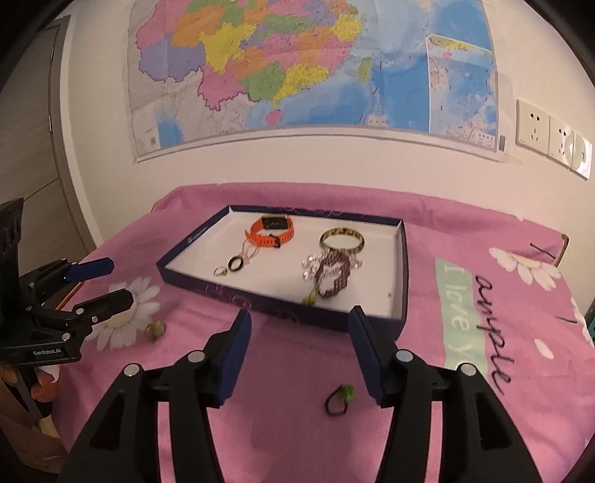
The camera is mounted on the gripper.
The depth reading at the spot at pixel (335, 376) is 0.165 m.
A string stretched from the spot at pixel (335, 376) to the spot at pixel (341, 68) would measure 0.425 m.
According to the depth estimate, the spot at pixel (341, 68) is 0.276 m from the camera.
